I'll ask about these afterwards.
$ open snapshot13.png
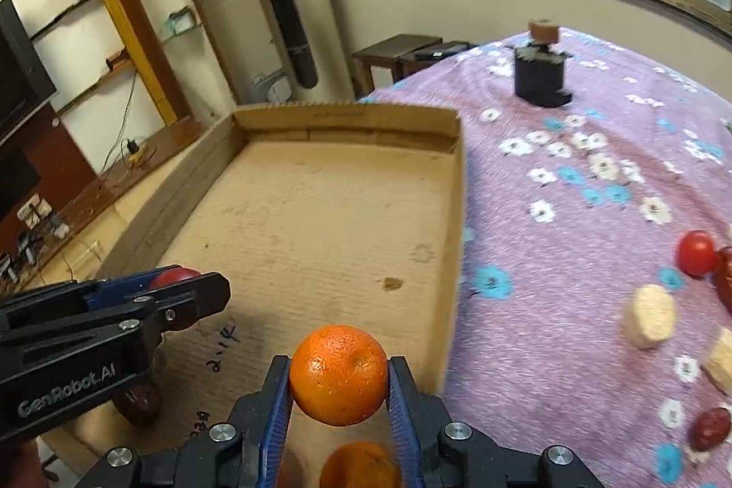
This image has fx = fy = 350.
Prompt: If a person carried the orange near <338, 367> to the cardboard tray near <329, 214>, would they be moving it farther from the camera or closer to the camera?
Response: Farther.

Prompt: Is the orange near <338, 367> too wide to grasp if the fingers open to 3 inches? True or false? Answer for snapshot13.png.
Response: False.

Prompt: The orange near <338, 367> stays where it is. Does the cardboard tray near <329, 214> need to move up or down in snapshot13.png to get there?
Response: Down.

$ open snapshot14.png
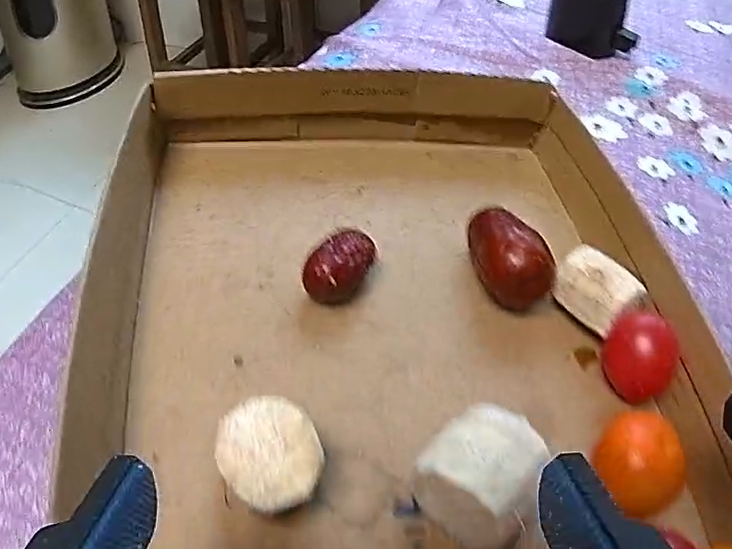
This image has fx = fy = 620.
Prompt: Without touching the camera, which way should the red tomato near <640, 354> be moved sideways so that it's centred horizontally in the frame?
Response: Left.

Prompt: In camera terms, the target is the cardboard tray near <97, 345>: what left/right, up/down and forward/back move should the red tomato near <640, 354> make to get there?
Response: Left 7.1 inches, up 0.2 inches and back 0.6 inches.

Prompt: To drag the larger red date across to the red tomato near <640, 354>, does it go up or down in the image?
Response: Down.

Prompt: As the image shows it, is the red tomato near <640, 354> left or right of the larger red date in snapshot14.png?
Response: Right.

